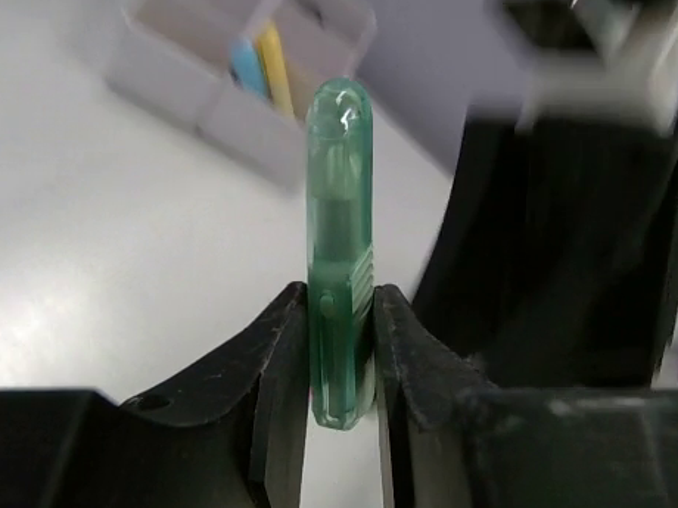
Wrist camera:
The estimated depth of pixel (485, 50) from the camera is 27.8 in.
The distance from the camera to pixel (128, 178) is 18.6 in.
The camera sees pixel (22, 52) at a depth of 19.2 in.
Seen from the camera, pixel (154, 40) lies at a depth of 18.7 in.
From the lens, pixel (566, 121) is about 7.9 in away.
